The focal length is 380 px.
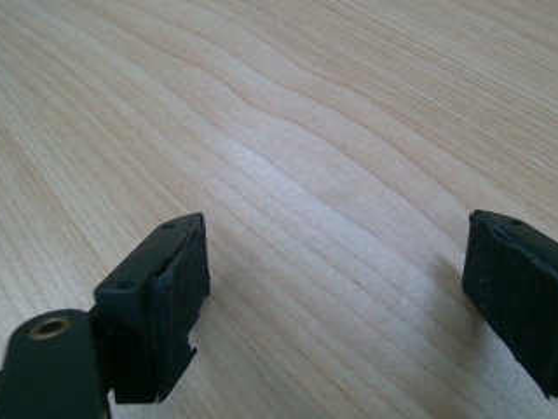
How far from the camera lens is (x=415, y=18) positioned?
0.536 feet

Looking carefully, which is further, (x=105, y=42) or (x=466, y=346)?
(x=105, y=42)

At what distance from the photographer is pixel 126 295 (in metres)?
0.06

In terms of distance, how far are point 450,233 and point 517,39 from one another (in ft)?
0.34

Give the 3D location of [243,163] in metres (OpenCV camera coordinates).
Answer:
(-0.012, -0.015, 0.128)

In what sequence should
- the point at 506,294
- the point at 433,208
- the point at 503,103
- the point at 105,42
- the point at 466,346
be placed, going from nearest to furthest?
the point at 506,294, the point at 466,346, the point at 433,208, the point at 503,103, the point at 105,42

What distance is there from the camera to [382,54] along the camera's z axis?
152 millimetres

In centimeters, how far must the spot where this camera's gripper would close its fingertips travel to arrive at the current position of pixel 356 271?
1.2

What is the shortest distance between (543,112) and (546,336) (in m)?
0.10

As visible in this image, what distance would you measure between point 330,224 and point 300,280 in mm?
20

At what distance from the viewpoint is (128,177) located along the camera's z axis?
0.417 ft

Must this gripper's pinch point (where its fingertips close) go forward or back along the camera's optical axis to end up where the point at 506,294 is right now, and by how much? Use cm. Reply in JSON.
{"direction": "back", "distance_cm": 3.7}

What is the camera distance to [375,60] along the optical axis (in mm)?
151

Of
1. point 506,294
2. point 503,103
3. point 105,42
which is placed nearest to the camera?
point 506,294

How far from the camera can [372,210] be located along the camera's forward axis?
11.7 centimetres

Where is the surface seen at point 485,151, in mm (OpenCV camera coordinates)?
(71, -20, 126)

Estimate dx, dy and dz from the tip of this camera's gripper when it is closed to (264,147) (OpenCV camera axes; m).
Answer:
(-0.021, -0.030, 0.019)

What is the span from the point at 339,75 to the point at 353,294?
0.09m

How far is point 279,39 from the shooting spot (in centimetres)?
15.9

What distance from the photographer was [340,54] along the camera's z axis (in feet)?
0.50

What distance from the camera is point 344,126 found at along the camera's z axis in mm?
134

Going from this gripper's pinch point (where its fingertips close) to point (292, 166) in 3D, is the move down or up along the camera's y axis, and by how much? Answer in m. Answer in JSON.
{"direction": "up", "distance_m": 0.023}

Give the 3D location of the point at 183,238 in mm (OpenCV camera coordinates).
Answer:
(-20, 6, 80)

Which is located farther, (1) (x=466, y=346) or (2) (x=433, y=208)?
(2) (x=433, y=208)

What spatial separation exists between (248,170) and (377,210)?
1.73 inches

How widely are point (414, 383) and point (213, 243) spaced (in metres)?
0.07

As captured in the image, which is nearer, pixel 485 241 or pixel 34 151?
pixel 485 241
